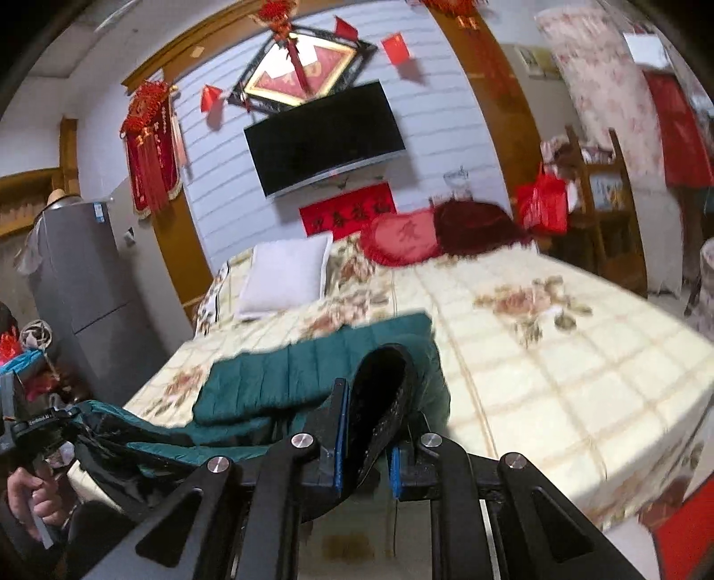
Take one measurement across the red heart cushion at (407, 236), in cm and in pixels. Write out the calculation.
Actual span ≈ 36.5 cm
Edges: (362, 246), (435, 231)
Apparent span = √((435 - 362)² + (246 - 231)²) = 75 px
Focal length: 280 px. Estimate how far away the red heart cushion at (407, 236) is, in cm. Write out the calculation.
Depth = focal length · actual span / apparent span = 280 · 36.5 / 75 = 136.3 cm
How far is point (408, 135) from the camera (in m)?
1.18
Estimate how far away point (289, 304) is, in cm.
106.6
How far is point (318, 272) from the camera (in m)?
1.13
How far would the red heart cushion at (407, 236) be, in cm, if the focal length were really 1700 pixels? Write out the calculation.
Depth = focal length · actual span / apparent span = 1700 · 36.5 / 75 = 827.3 cm
